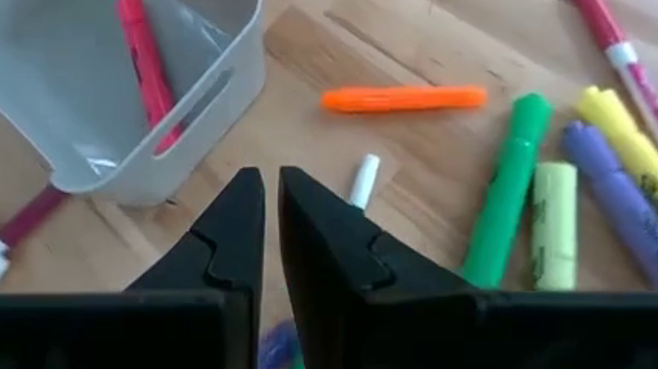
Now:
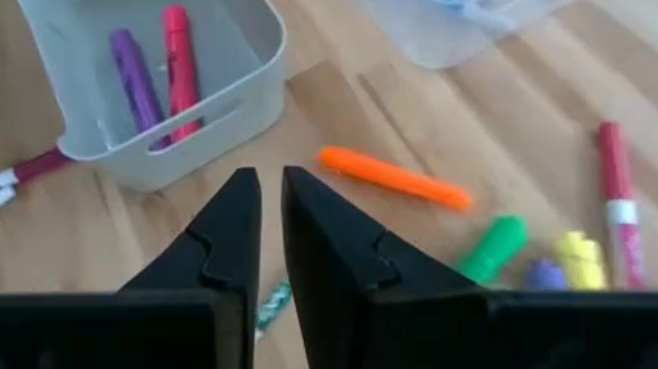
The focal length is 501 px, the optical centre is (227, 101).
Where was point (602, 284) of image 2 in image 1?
[634, 126]
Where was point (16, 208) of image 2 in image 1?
[17, 278]
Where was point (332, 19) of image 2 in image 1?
out of view
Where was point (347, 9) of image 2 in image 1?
out of view
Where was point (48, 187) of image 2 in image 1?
[45, 241]
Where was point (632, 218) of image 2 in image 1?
[634, 56]
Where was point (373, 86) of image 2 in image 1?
[345, 18]
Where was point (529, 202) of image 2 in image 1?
[536, 76]
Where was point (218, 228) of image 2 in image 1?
on the gripper
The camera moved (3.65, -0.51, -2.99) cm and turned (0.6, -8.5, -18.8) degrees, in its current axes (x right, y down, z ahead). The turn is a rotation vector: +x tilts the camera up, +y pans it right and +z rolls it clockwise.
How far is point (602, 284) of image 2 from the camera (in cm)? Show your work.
Match in image 1: (634, 126)
Lens distortion: small
Corrected for the turn = (634, 126) rotated by (-0.6, 8.5, 18.8) degrees = (738, 298)
Shift in x = 738 - 602 = 136 px
Pixels from centre = 738 - 227 = 511 px
Depth = (focal length · move right - pixels from centre · move ahead) / shift = (501 · 3.65 - 511 · (-2.99)) / 136 = (1828.65 - (-1527.89)) / 136 = 3356.54 / 136 = 24.7 cm
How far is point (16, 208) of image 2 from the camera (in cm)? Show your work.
Match in image 1: (17, 278)
Lens distortion: small
Corrected for the turn = (17, 278) rotated by (-0.6, 8.5, 18.8) degrees = (55, 212)
Shift in x = 55 - 16 = 39 px
Pixels from centre = 55 - 227 = -172 px
Depth = (focal length · move right - pixels from centre · move ahead) / shift = (501 · 3.65 - (-172) · (-2.99)) / 39 = (1828.65 - 514.28) / 39 = 1314.37 / 39 = 33.7 cm
